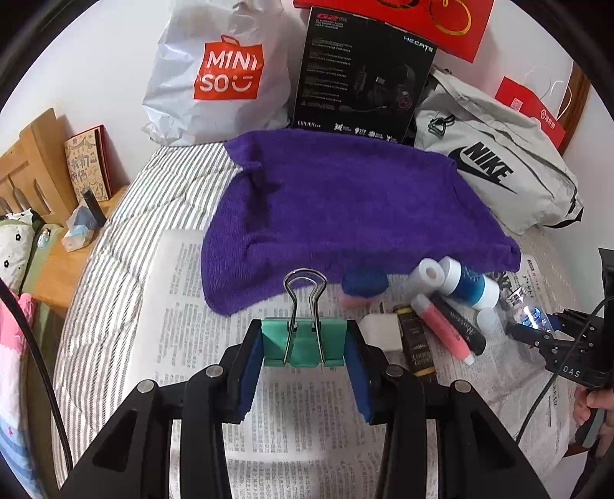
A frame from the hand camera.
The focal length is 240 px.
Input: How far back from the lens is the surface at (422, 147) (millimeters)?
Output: 369 mm
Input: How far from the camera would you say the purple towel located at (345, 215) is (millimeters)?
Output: 246 mm
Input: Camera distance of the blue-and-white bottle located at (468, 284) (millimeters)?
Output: 182 mm
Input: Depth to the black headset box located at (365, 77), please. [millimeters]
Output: 277 mm
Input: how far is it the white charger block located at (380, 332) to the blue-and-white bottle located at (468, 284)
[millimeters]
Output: 108 mm
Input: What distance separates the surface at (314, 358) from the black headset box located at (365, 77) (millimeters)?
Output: 397 mm
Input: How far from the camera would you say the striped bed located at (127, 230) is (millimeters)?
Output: 206 mm
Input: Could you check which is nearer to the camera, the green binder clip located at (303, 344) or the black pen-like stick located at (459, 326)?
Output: the green binder clip
